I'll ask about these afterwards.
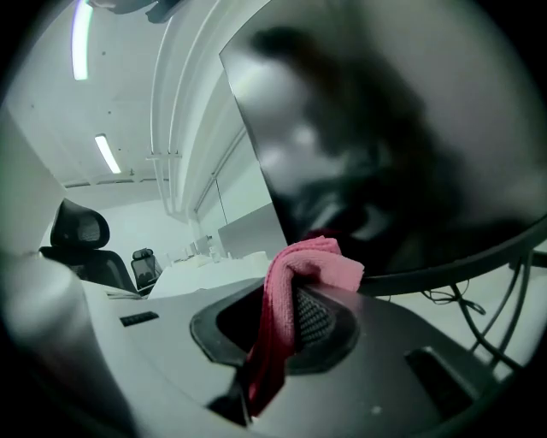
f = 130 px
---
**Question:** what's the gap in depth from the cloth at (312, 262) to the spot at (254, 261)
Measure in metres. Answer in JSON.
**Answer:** {"estimate_m": 0.270}

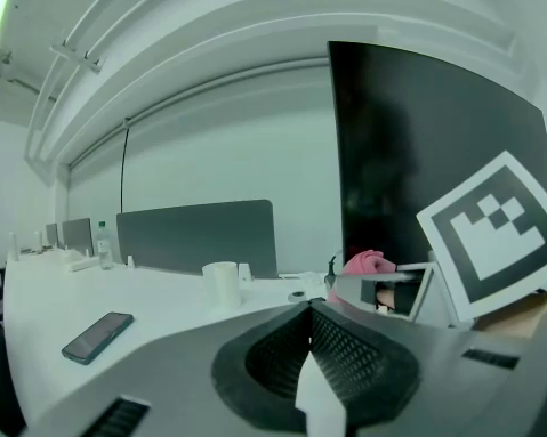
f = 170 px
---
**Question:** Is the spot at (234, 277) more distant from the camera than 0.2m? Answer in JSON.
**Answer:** {"estimate": true}

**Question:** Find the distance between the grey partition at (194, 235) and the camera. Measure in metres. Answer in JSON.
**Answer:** {"estimate_m": 0.600}

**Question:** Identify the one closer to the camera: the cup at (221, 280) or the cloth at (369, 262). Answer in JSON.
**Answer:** {"estimate": "cloth"}

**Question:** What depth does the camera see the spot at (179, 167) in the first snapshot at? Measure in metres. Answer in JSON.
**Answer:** {"estimate_m": 1.378}

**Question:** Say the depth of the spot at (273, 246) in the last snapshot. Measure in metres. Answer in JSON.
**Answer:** {"estimate_m": 0.532}

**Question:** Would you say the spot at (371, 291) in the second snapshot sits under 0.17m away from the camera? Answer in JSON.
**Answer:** {"estimate": true}

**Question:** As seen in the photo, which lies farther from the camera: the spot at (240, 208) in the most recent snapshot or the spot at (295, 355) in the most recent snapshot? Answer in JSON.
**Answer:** {"estimate": "spot at (240, 208) in the most recent snapshot"}

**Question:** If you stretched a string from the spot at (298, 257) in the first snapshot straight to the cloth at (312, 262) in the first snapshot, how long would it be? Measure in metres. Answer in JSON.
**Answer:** {"estimate_m": 0.011}

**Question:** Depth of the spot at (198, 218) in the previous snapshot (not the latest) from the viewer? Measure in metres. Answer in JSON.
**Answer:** {"estimate_m": 2.610}

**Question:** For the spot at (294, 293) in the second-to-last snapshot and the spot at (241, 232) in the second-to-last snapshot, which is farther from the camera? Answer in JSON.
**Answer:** {"estimate": "spot at (241, 232) in the second-to-last snapshot"}

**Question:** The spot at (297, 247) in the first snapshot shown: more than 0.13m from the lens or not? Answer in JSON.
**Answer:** {"estimate": false}

